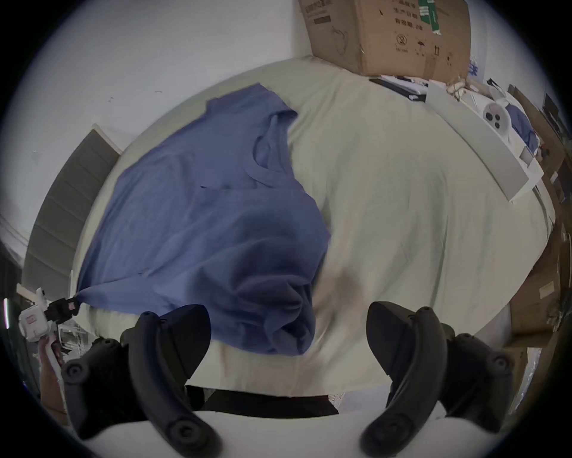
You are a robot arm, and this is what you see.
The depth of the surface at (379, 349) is 88 millimeters.
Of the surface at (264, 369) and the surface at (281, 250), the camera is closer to the surface at (264, 369).
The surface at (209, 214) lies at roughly 194 millimeters from the camera.
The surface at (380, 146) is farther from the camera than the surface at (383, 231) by 44 millimeters.
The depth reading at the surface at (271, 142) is 230 millimeters.
